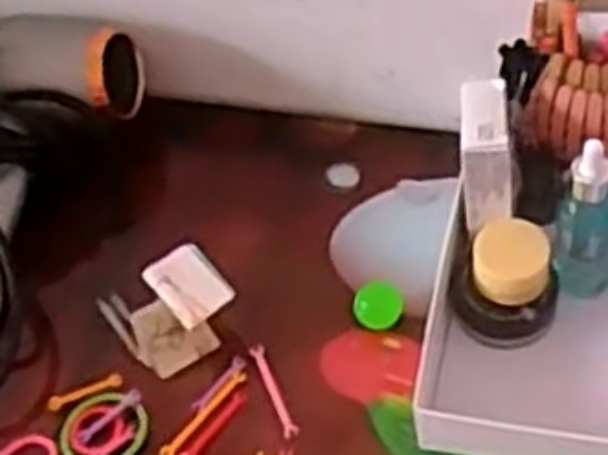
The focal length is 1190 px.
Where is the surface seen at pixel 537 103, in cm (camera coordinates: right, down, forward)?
(13.1, -7.0, 65.4)

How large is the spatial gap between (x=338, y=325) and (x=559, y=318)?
0.13m

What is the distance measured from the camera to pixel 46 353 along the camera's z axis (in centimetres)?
77.4

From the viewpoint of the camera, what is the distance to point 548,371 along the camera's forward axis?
67.8 cm

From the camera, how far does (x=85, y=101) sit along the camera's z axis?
766 mm

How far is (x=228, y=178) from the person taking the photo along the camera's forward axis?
2.786 feet

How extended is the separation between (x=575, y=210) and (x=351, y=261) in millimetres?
157

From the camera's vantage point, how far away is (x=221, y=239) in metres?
0.79

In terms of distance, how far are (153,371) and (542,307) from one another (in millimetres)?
228

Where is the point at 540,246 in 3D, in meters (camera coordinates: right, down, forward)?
(0.135, 0.012, 0.669)

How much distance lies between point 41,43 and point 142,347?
0.20 m

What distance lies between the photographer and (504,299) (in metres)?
0.68

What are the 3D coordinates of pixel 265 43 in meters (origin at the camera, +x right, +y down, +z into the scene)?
(-0.026, -0.127, 0.821)

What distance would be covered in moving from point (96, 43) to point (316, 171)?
0.16 metres

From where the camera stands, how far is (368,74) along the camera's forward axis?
79.7 centimetres

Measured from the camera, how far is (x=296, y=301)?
740mm

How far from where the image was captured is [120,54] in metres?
0.78

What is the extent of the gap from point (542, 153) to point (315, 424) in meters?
0.20
